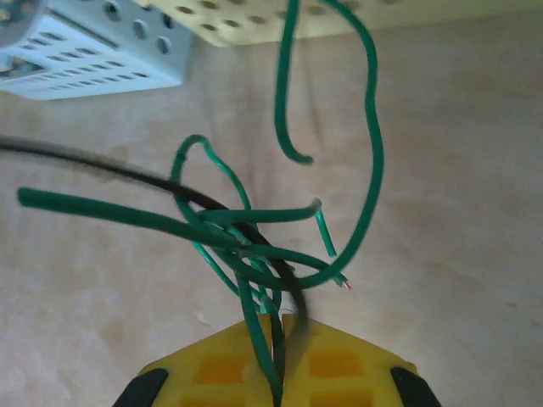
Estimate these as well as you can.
Estimate depth: the point at [45, 388].
25.1 cm
how far the point at [524, 170] from the point at [423, 42]
6.3 cm
Seen from the camera, which is farther off, the point at [524, 170] or the point at [361, 242]?
the point at [361, 242]
closer to camera: the point at [467, 33] or the point at [228, 322]?
the point at [467, 33]
